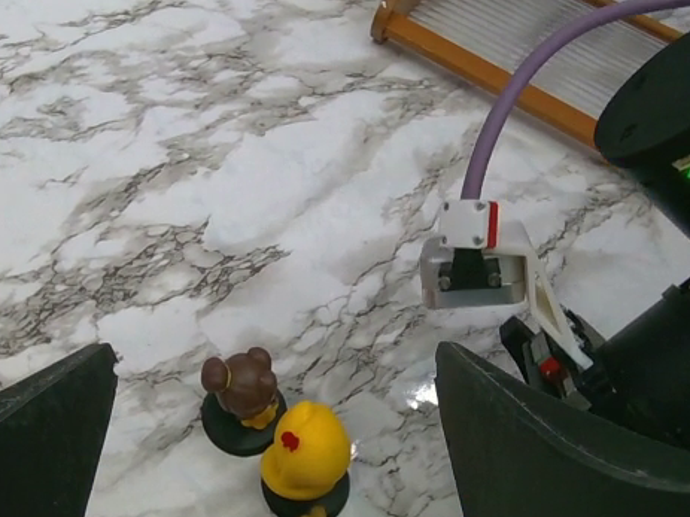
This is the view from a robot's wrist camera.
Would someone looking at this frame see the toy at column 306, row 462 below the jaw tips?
Yes.
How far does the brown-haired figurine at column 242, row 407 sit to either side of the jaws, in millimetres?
19 mm left to line up with the brown-haired figurine at column 242, row 407.
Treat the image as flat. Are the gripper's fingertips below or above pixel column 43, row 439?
The gripper's fingertips appear above pixel column 43, row 439 in the image.
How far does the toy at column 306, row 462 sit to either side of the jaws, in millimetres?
12 mm right to line up with the toy at column 306, row 462.
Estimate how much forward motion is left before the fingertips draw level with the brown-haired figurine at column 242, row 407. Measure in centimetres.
5.3 cm forward.
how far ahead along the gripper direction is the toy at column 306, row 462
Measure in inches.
Something like 1.0 in.
